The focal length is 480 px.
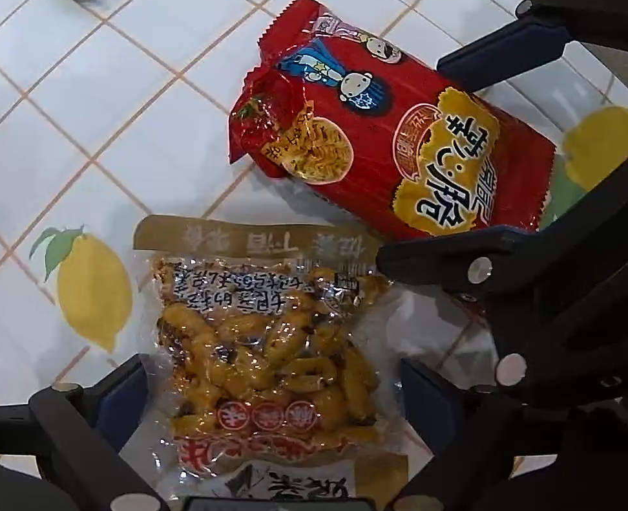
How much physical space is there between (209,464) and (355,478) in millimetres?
45

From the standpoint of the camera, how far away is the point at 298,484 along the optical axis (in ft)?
0.445

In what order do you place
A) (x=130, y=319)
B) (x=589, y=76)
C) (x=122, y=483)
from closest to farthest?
(x=122, y=483) < (x=130, y=319) < (x=589, y=76)

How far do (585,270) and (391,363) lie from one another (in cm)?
8.9

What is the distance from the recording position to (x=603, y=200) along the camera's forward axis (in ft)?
0.240

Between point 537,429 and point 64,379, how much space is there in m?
0.148

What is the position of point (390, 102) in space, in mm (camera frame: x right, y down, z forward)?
(25, -48, 146)

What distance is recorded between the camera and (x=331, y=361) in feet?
0.471

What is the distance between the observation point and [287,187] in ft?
0.567

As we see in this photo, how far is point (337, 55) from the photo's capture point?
0.484ft

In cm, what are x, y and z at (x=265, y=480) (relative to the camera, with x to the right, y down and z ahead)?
(-1.4, 6.8, 13.5)

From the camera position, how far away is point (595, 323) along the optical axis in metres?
0.069

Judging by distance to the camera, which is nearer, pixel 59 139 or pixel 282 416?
pixel 282 416

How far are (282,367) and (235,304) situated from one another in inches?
0.95

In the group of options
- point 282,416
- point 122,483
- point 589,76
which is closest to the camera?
point 122,483

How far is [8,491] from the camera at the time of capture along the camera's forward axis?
2.13 inches

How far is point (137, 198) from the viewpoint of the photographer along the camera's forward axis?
0.546 ft

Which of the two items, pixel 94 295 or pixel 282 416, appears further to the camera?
pixel 94 295

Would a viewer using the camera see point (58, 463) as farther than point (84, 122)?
No

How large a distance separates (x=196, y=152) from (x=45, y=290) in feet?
0.248

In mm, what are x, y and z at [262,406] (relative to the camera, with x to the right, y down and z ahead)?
(-15, 44, 137)

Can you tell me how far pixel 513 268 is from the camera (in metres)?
0.087

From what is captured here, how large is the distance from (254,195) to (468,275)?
3.56 inches
